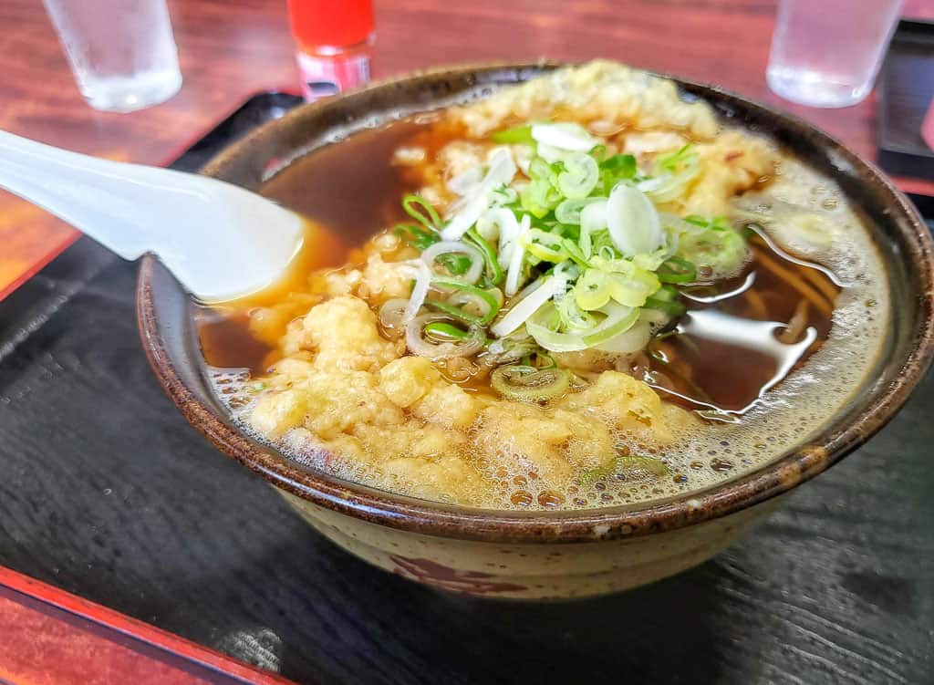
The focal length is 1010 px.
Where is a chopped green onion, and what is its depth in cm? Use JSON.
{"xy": [624, 466], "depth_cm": 22.8}
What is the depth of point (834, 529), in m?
0.268
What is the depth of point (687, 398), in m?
0.249
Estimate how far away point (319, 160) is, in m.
0.335
